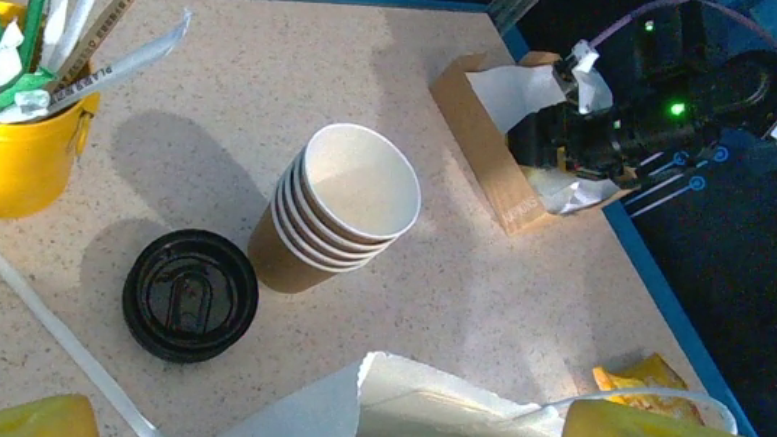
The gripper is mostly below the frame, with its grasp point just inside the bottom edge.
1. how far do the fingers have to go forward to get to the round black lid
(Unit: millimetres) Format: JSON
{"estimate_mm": 269}
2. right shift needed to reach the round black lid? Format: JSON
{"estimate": false}
